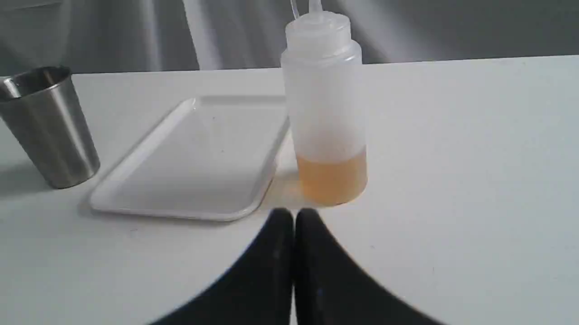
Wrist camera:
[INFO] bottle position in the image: 328,118
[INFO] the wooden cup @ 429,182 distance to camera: No wooden cup visible.
